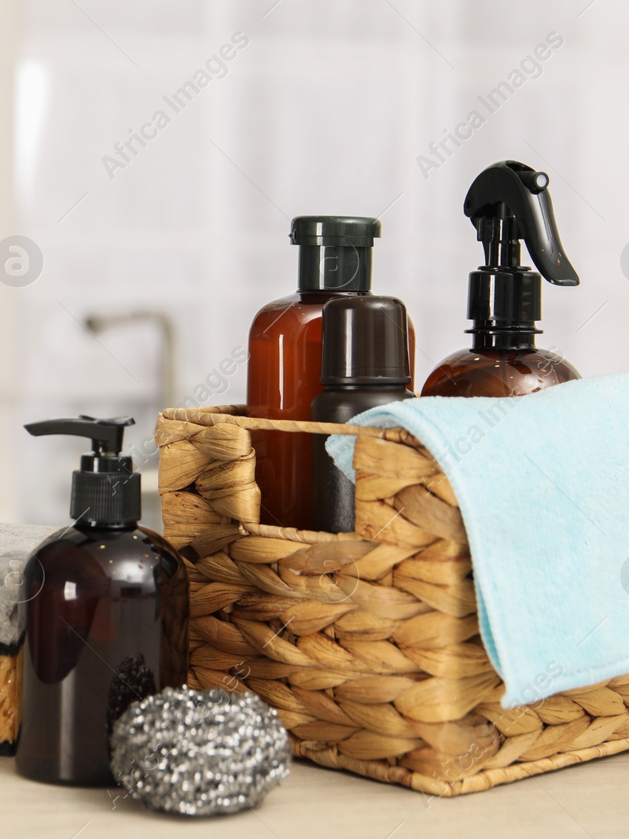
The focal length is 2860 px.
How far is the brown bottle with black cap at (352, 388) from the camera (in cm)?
130.3
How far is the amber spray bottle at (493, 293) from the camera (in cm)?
134.5
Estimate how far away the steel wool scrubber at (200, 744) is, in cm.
121.6
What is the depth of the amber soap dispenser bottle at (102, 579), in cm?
124.8
